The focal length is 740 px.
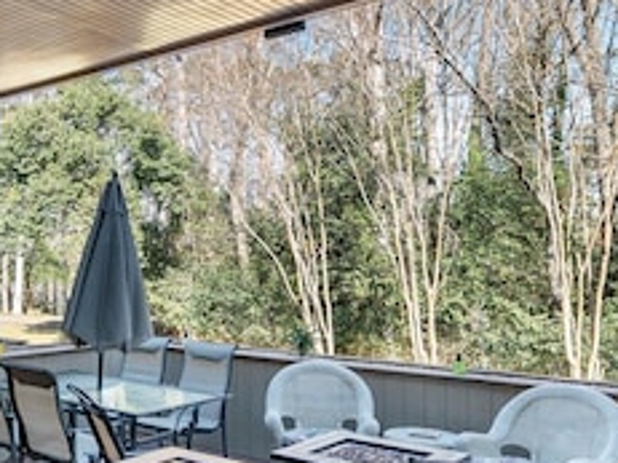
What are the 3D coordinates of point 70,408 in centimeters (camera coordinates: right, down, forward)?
(-147, 110, 440)

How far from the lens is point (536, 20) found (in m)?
6.49

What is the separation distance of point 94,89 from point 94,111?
0.96 feet

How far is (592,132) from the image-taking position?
6389 mm

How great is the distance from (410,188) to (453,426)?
2.54 metres

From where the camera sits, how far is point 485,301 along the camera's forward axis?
268 inches

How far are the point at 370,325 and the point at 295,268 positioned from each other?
36.5 inches

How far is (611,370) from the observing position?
21.0 ft

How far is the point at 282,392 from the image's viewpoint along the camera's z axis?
15.9 ft

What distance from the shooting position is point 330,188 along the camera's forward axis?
24.9ft

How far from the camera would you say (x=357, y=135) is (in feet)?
23.8

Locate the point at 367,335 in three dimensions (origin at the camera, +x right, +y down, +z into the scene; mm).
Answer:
(471, 983, 7498)

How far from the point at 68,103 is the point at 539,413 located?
23.0 feet

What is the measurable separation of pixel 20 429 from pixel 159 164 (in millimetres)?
5006

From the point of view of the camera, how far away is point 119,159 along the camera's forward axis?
936 centimetres

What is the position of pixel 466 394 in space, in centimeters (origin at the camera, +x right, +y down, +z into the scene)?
(90, 101, 512)

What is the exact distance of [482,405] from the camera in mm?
5073

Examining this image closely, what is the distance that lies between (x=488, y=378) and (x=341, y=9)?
2925 mm
